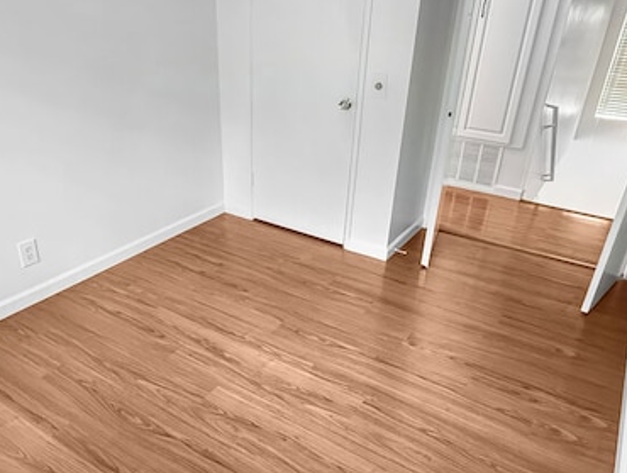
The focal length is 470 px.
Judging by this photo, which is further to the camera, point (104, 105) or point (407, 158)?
point (407, 158)

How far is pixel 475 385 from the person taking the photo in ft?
6.75

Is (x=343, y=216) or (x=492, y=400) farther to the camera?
(x=343, y=216)

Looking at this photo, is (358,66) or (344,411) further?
(358,66)

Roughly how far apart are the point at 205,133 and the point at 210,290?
3.95 feet

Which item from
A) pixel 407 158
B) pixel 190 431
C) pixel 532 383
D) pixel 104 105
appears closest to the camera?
pixel 190 431

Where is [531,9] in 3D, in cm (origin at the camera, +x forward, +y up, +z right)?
(374, 168, 162)

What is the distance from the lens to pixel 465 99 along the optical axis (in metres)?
4.24

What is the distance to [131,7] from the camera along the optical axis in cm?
252

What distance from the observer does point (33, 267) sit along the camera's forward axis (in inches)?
93.2

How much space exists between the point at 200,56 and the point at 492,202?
8.62ft

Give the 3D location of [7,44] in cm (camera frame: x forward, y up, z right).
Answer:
(202, 82, -132)

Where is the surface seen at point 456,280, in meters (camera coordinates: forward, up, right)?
(2.88, -0.28, 0.86)

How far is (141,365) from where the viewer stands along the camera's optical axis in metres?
2.04

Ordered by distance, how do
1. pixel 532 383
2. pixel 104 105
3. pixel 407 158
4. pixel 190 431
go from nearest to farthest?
pixel 190 431 → pixel 532 383 → pixel 104 105 → pixel 407 158

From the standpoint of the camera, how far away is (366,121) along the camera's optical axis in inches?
112

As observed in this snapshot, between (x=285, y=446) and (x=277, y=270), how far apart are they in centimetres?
133

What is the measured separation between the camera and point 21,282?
7.64 ft

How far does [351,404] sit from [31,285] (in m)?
1.76

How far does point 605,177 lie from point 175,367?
4.84m

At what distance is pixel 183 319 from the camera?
7.78ft

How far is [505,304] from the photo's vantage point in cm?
268

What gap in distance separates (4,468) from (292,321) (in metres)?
1.35
